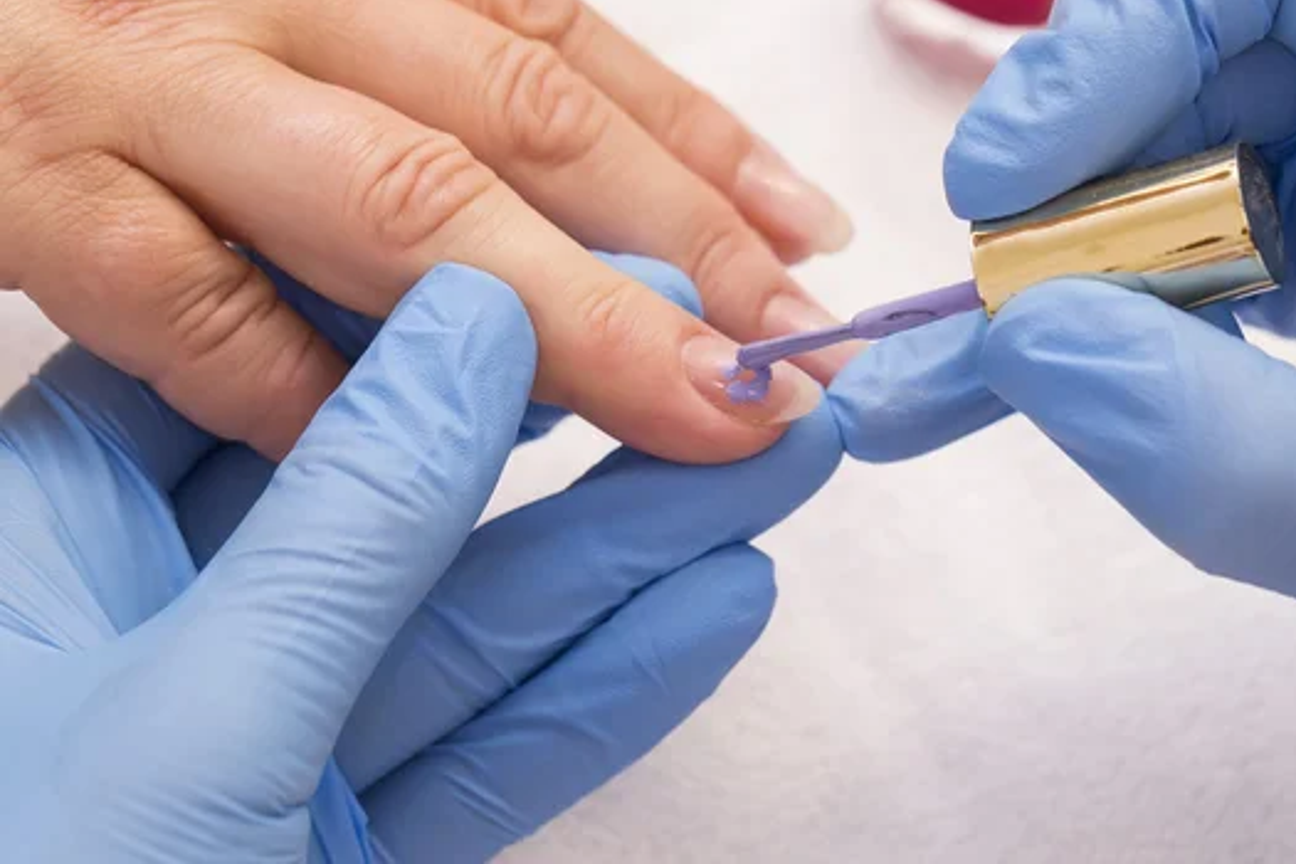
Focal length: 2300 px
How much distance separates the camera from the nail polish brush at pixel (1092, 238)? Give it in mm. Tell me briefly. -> Measured from the camera, the nail polish brush at pixel (1092, 238) is 244 mm away.
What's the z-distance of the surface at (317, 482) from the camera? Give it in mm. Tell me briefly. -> The camera is separated from the surface at (317, 482) by 255 mm.
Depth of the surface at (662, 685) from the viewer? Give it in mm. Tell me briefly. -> Seen from the camera, the surface at (662, 685) lies at a depth of 274 mm.
